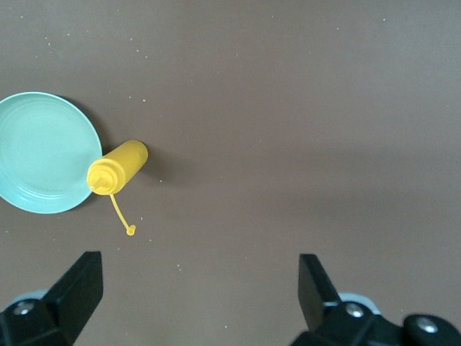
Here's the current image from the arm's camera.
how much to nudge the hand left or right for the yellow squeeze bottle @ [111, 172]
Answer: I'd say 12.6 centimeters to the left.
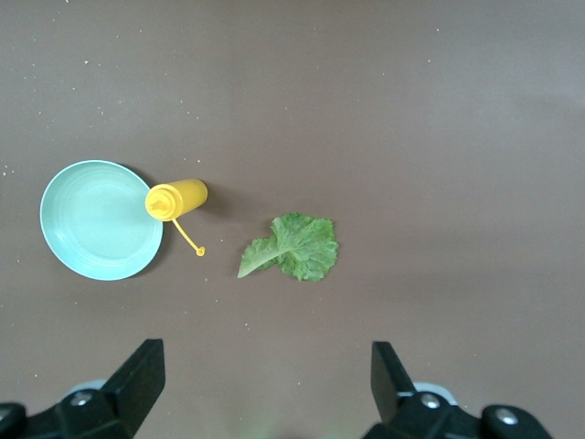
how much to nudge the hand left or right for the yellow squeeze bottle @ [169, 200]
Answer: I'd say 14.1 centimeters to the left.
